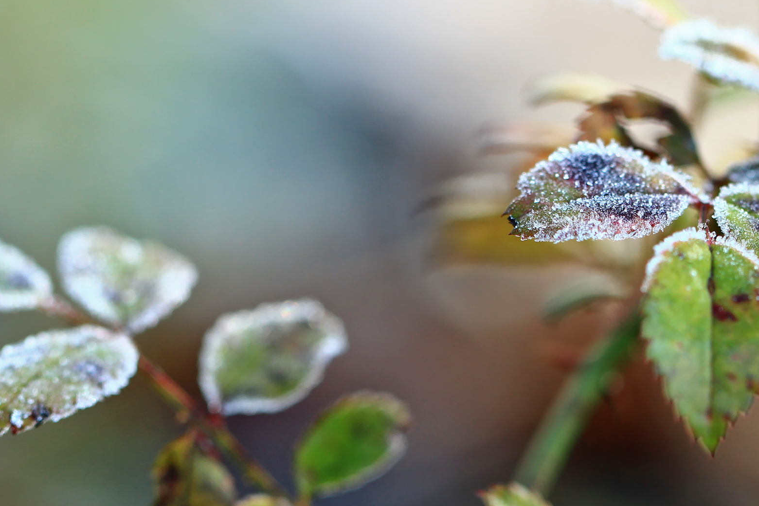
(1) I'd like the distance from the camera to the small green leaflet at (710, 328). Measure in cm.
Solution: 11 centimetres
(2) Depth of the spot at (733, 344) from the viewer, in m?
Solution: 0.11 metres
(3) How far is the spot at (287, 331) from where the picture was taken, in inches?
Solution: 6 inches
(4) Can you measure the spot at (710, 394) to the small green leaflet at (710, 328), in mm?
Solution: 8 millimetres
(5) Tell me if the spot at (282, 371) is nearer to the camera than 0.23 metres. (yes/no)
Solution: yes
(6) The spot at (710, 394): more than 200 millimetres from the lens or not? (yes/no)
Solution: no
